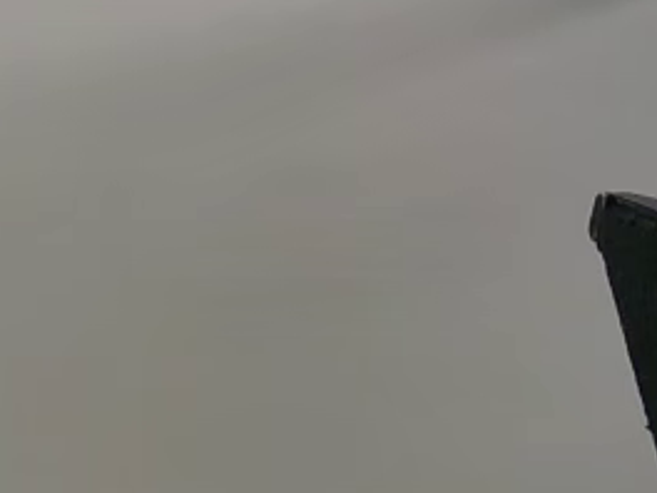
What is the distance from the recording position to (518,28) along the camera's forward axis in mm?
293

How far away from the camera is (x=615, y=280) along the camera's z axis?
105 mm

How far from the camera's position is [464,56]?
282 millimetres

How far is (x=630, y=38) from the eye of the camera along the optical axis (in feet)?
0.95

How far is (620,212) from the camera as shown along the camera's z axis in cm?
10.4

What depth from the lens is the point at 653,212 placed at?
9.8cm
